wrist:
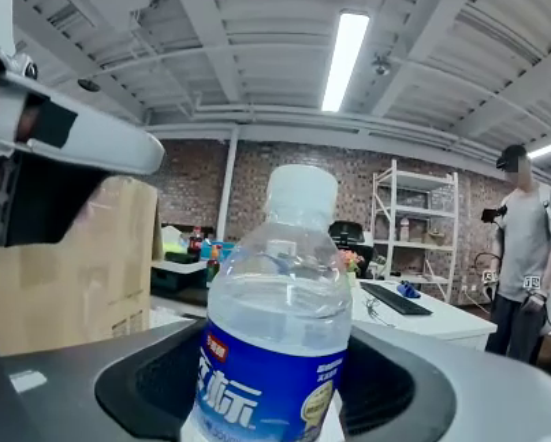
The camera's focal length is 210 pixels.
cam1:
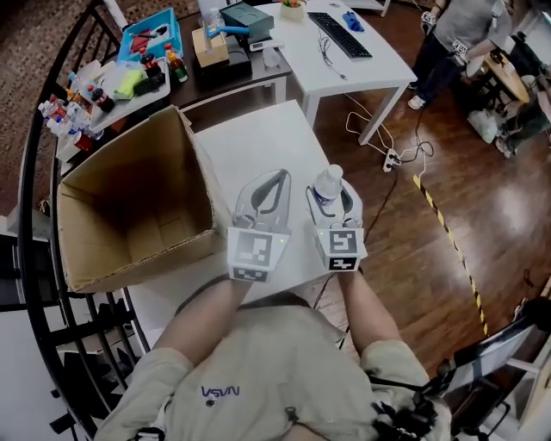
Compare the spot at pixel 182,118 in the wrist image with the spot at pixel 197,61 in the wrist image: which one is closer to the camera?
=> spot at pixel 197,61 in the wrist image
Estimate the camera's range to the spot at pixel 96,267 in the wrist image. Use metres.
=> 0.23
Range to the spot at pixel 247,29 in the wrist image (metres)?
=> 1.63
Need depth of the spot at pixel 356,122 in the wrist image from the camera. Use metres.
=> 2.55
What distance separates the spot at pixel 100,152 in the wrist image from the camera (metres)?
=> 0.08
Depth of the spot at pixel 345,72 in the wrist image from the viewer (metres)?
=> 1.47
